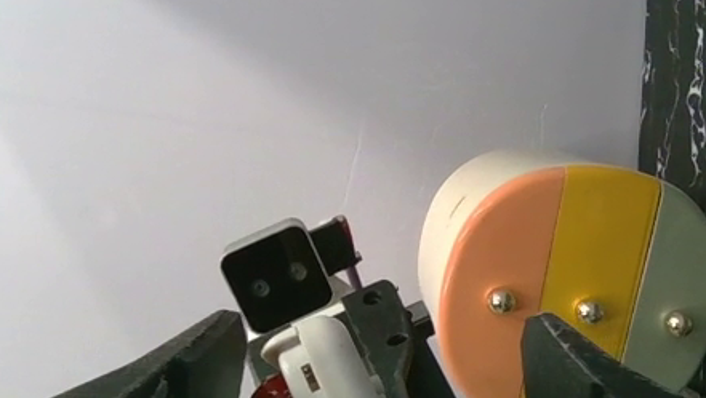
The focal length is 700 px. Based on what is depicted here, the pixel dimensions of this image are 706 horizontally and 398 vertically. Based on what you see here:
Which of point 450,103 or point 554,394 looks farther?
point 450,103

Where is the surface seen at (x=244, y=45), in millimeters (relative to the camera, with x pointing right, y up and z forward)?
(-116, 166, 783)

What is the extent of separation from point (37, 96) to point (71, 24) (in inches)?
3.33

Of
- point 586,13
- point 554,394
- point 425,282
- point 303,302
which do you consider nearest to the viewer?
point 554,394

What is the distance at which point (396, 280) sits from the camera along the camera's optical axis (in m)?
0.756

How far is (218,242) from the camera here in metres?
0.747

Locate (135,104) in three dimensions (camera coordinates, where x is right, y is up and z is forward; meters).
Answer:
(-0.227, 0.098, 0.763)

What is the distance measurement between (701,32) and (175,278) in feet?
1.948

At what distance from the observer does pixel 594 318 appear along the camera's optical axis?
0.534 m

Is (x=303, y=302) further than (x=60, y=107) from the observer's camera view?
No

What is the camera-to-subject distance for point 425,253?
65.6cm

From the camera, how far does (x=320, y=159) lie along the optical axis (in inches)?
30.32

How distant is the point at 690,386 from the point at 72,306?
23.69 inches

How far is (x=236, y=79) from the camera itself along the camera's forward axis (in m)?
0.776

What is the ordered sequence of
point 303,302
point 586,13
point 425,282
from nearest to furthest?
point 303,302, point 425,282, point 586,13

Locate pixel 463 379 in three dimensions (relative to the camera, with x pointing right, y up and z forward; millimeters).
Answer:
(91, -148, 552)

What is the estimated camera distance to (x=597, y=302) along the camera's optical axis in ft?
1.765

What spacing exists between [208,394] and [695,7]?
729 millimetres

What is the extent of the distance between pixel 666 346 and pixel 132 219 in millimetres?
535

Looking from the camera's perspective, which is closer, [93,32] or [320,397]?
[320,397]

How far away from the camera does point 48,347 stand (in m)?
0.716

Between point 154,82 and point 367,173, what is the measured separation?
0.246 m

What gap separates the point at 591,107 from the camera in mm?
807
